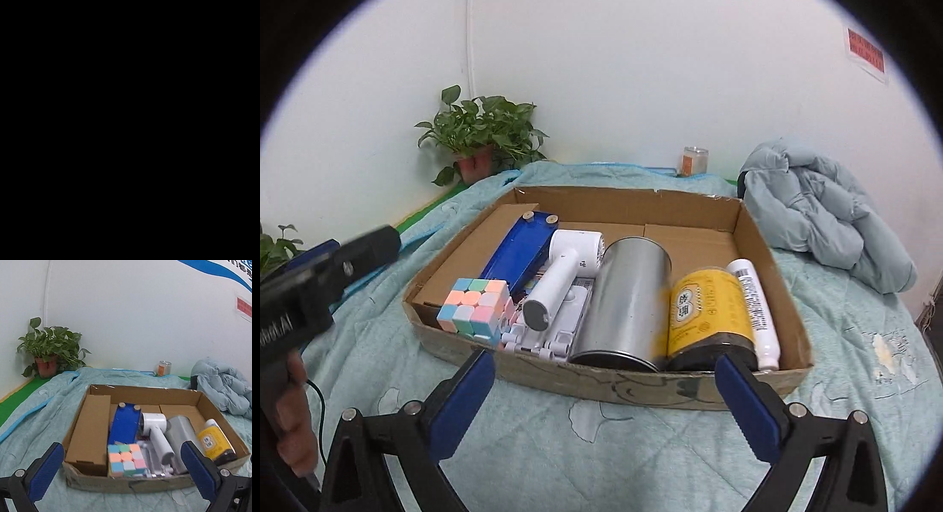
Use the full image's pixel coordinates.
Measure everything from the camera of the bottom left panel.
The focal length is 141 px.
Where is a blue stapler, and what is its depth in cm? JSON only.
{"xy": [125, 425], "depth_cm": 31.5}
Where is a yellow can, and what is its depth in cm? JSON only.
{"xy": [213, 444], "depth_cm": 25.7}
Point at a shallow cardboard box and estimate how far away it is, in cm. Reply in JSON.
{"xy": [80, 432], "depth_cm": 30.0}
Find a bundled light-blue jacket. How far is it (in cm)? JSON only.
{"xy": [229, 391], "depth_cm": 50.9}
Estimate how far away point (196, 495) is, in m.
0.223
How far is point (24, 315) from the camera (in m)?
0.589
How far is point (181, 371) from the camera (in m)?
1.001
